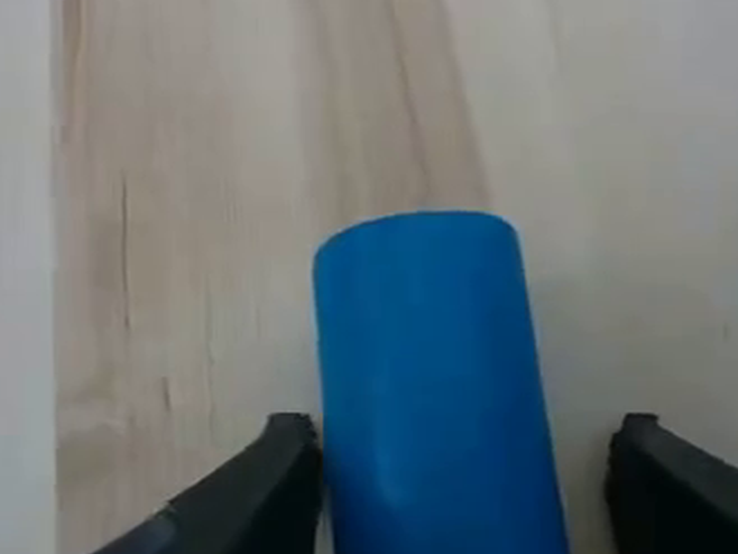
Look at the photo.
Input: From the camera, how far is point (714, 514)?
A: 0.07 m
B: 0.16 m
C: 0.11 m
D: 0.05 m
Output: A
Input: How far is point (458, 346) to point (490, 23)?
A: 0.04 m
B: 0.07 m
Output: B
Input: So how far away from us is point (167, 290) in this picture?
A: 0.12 m
B: 0.07 m
Output: A
Input: Find the distance between point (180, 30) and point (714, 514).
A: 0.03 m
B: 0.11 m
C: 0.06 m
Output: B
Input: Determine the distance from point (348, 438) to point (167, 290).
A: 0.08 m
B: 0.05 m
Output: B
